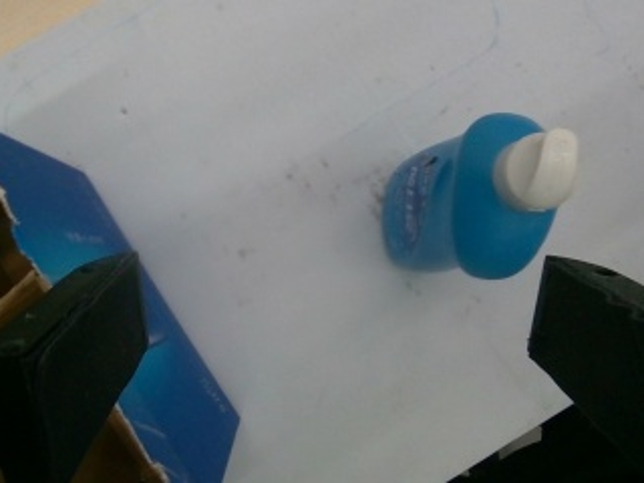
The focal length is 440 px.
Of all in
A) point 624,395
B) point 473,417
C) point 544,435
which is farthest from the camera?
point 544,435

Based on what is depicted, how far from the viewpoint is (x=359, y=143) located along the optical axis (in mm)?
374

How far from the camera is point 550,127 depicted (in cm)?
39.2

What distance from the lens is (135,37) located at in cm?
35.5

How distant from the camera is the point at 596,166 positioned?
0.40 m

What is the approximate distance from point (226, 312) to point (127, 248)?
0.10 meters

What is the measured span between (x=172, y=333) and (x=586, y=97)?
404 millimetres

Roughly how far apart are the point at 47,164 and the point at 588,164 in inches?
17.06

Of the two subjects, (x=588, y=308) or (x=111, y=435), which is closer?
(x=588, y=308)

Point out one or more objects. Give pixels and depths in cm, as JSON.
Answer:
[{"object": "bottle", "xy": [469, 202], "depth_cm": 21.4}]

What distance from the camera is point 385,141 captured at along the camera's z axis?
376 mm

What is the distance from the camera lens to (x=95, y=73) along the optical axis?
35.1 centimetres

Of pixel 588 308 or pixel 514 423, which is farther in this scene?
pixel 514 423

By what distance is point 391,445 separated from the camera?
0.37m

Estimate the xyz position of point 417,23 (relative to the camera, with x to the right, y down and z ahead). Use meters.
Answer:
(0.082, -0.188, 0.381)

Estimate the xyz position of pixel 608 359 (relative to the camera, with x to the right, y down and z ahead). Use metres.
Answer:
(0.050, 0.021, 0.079)

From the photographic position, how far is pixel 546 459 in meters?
0.53

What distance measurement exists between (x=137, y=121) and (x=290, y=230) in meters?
0.16
